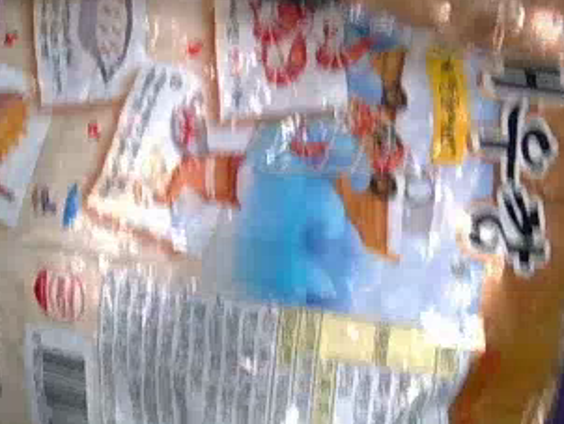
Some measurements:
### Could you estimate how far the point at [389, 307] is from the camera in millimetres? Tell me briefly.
168 millimetres from the camera.

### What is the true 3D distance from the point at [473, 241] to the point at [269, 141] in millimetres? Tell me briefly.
51 millimetres or so.

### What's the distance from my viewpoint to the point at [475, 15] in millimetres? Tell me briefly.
I'd estimate 143 millimetres.

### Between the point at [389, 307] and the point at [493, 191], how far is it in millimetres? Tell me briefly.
It comes to 34 millimetres.

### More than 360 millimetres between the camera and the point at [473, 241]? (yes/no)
No

